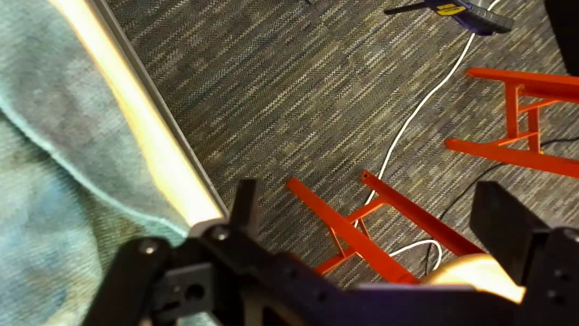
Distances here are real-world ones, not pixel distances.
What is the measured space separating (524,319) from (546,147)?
6.763 feet

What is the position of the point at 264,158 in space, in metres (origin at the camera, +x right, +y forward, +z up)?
(-0.084, 1.317, 0.016)

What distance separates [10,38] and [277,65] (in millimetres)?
1147

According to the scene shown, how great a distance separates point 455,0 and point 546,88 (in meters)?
0.921

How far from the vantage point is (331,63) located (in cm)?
131.6

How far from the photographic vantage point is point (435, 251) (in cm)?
167.1

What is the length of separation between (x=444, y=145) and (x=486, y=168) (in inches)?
9.92

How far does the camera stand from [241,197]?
13.8 cm

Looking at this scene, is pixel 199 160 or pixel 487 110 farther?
pixel 487 110

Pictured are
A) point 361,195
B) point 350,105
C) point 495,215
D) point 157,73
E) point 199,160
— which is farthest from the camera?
point 361,195

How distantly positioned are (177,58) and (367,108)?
0.671 m

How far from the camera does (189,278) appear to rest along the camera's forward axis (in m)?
0.111

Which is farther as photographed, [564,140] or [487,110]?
[564,140]

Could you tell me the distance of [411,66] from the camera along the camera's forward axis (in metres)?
1.424

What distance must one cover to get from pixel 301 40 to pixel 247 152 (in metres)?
0.406

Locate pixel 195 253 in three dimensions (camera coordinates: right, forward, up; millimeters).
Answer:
(-26, 112, -25)

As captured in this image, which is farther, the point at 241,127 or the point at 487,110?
the point at 487,110

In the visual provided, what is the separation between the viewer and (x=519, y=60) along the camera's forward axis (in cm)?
159.2

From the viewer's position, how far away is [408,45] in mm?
1401

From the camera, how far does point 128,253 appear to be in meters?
0.103

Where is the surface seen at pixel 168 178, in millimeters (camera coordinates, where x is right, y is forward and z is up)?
(-64, 211, -8)

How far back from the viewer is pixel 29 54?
0.488 feet

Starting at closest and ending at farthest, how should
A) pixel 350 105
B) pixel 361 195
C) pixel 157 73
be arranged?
pixel 157 73, pixel 350 105, pixel 361 195
